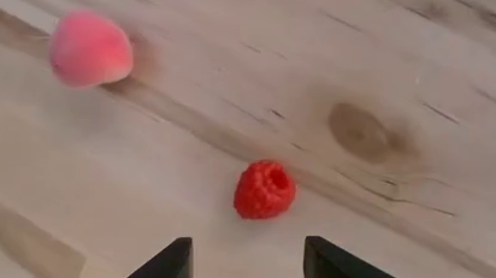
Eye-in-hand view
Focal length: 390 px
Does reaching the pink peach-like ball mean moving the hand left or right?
left
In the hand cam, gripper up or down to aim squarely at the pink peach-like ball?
up
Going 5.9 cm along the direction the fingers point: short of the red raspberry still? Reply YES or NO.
NO
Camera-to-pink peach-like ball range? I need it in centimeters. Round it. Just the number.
15
